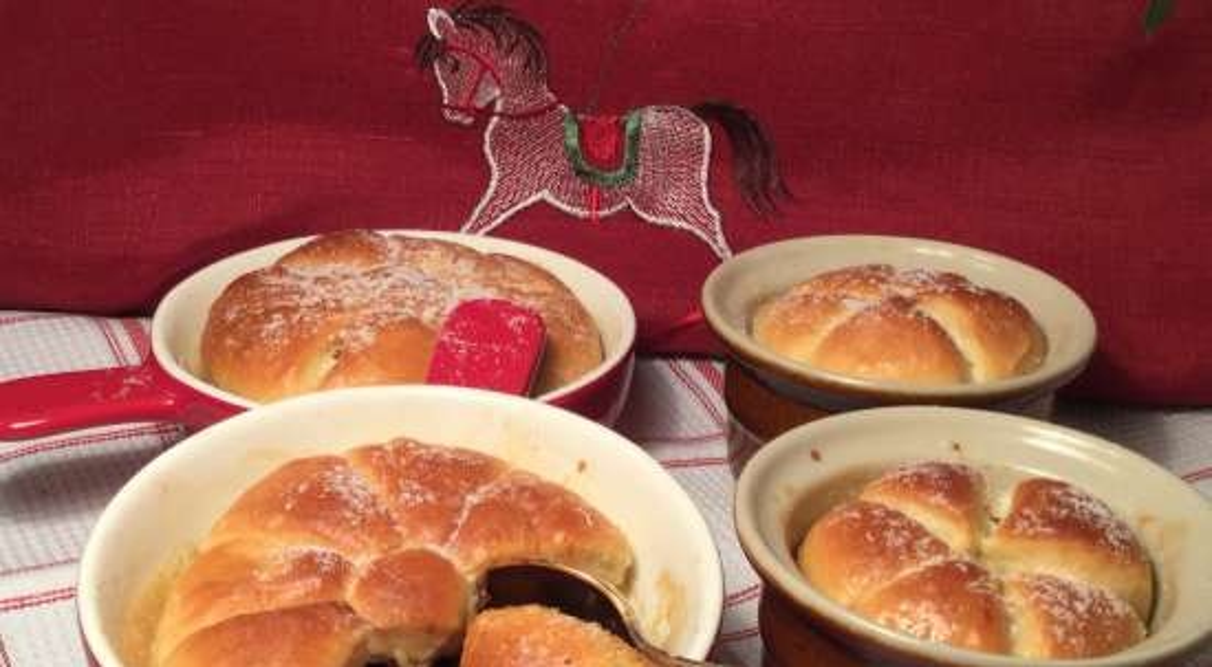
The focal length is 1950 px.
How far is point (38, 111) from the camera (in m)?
0.75
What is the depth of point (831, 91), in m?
0.72
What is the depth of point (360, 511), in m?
0.57
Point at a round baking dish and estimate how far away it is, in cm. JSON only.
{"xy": [823, 390], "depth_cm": 64.3}
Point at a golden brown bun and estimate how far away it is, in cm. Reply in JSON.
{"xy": [373, 315], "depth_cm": 66.9}
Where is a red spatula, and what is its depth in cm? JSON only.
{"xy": [488, 346], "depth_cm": 65.2}
